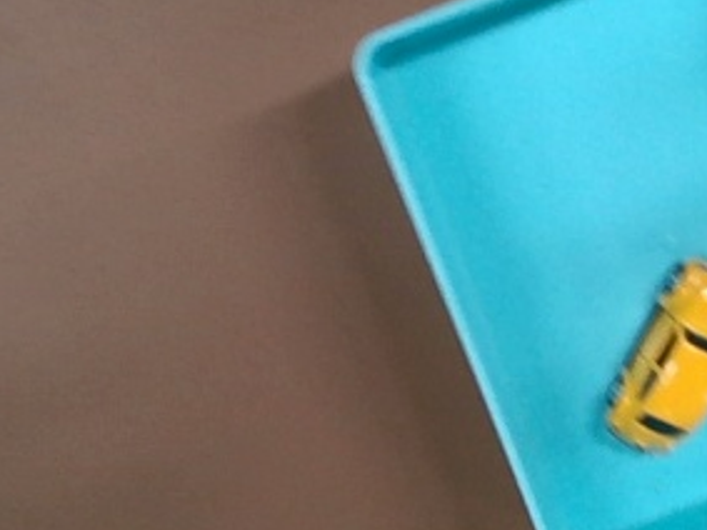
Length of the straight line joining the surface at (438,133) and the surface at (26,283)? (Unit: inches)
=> Approximately 9.1 inches.
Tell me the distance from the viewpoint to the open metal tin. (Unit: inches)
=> Not in view.
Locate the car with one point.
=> (685,353)
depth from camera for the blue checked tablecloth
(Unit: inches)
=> Not in view.
